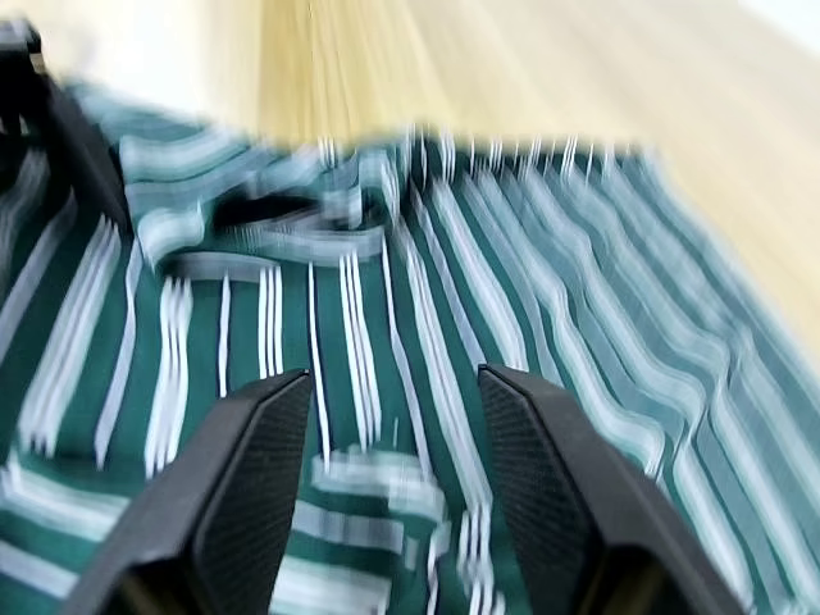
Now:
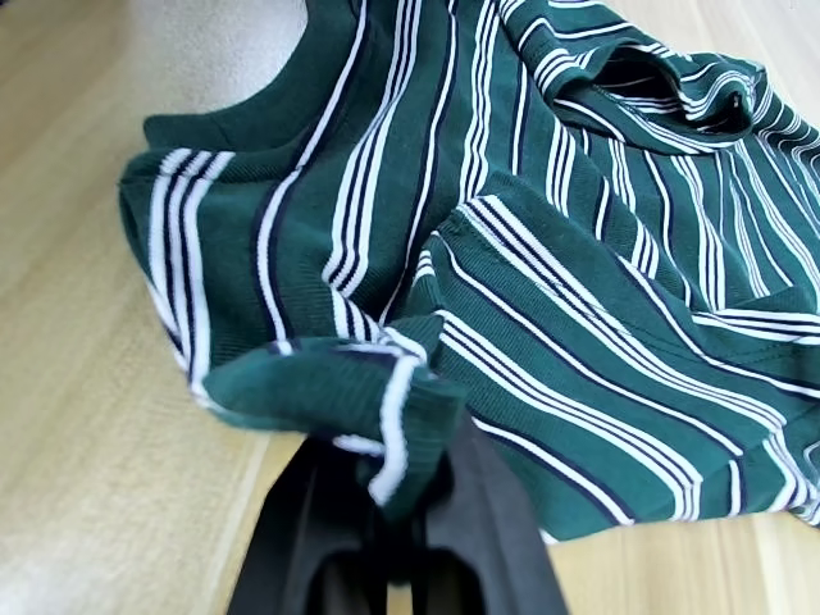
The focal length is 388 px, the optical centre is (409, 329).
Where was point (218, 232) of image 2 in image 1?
out of view
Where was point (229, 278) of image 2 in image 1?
out of view
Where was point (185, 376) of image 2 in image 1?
out of view
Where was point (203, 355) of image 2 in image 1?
out of view
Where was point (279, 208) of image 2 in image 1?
out of view
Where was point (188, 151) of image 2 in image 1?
out of view
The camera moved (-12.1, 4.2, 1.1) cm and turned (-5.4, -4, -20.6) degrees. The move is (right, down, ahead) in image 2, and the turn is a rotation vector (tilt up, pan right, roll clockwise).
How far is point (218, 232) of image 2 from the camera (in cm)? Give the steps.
In image 1: out of view, so can't triangulate
Depth ≈ 12.7 cm
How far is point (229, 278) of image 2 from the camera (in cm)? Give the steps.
In image 1: out of view, so can't triangulate
Depth ≈ 12.2 cm
